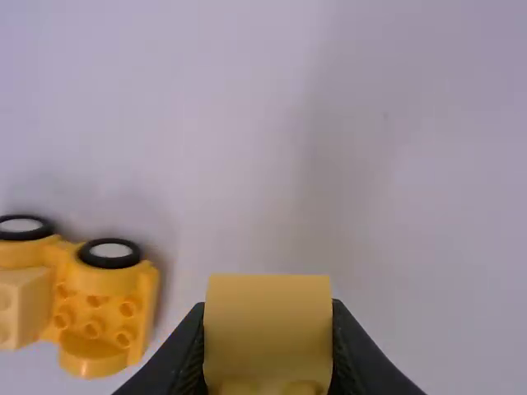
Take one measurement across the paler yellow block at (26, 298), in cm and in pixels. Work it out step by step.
Actual span: about 3.5 cm
Edges: (26, 267), (26, 346)
Apparent span = 346 - 267 = 79 px
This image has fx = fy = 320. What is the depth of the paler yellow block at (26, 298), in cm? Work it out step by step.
Depth = focal length * actual span / apparent span = 320 * 3.5 / 79 = 14.2 cm
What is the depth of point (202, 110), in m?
0.147
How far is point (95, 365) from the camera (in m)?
0.147
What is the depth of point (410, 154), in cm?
13.9
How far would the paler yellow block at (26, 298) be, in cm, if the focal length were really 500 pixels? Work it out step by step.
Depth = focal length * actual span / apparent span = 500 * 3.5 / 79 = 22.2 cm
